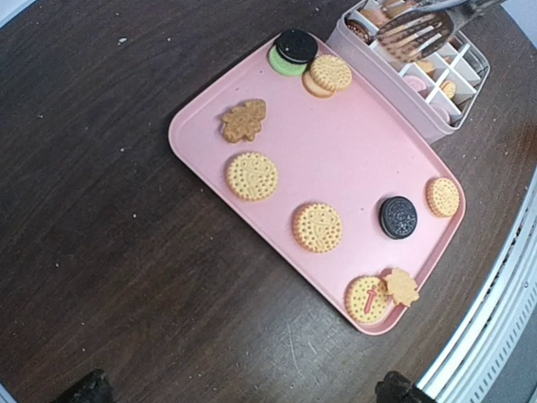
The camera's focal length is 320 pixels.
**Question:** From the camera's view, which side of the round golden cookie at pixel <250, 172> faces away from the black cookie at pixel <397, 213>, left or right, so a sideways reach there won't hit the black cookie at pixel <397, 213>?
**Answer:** left

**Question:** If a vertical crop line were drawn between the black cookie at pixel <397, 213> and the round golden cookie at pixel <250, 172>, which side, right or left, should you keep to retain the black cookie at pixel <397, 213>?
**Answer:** right

